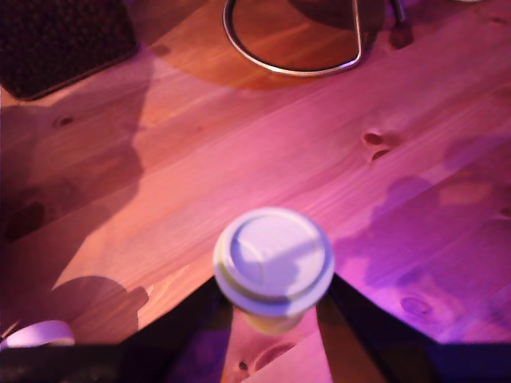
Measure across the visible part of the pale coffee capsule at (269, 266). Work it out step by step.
Physical size: about 3.1 cm
Edge pixels: (235, 304), (312, 221)
Apparent size = sqrt((312 - 235)^2 + (304 - 221)^2) = 113 px
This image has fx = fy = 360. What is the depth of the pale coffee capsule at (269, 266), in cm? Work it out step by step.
Depth = focal length * physical size / apparent size = 360 * 3.1 / 113 = 9.9 cm
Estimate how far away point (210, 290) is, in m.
0.109
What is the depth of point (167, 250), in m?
0.299
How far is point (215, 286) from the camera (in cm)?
11.1
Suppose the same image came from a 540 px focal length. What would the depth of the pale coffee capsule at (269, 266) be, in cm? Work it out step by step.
Depth = focal length * physical size / apparent size = 540 * 3.1 / 113 = 14.8 cm
